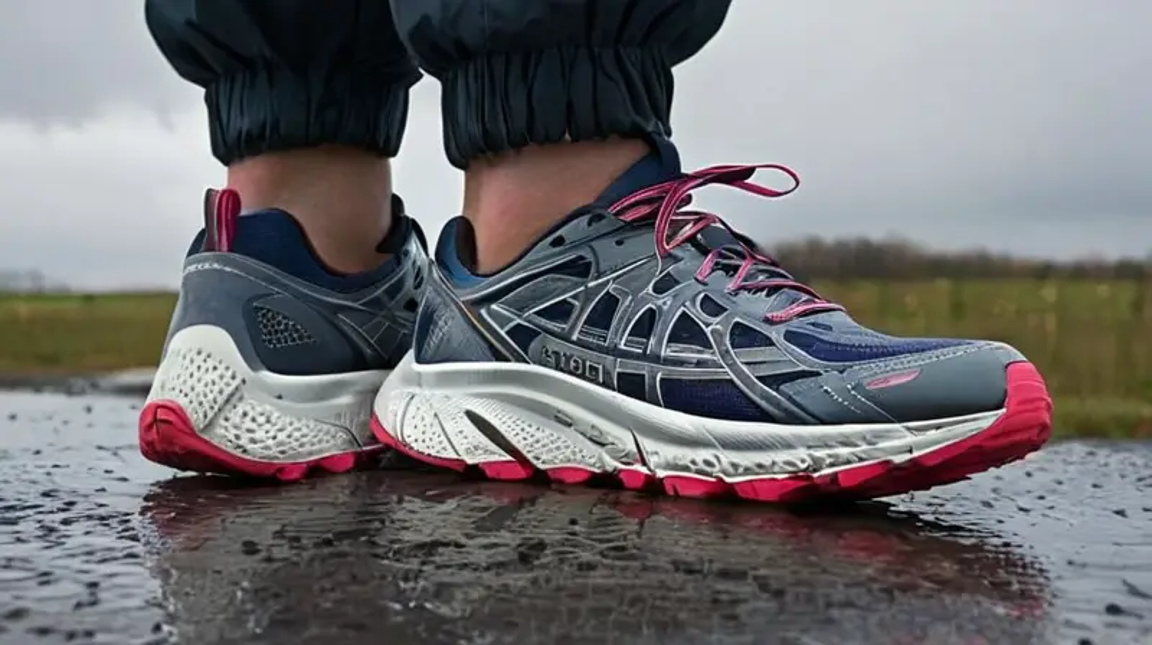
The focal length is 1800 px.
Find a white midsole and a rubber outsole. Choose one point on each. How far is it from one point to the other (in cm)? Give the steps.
White midsole: at (627, 428), depth ~ 78.3 cm
Rubber outsole: at (833, 484), depth ~ 73.1 cm
Difference in the image plane ~ 8.4 cm
Depth difference = 78.3 - 73.1 = 5.2 cm
Straight-line distance = sqrt(difference in the image plane**2 + depth difference**2) = sqrt(8.4**2 + 5.2**2) = 9.9 cm
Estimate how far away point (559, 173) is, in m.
0.826
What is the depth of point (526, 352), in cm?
81.8
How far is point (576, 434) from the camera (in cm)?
79.9
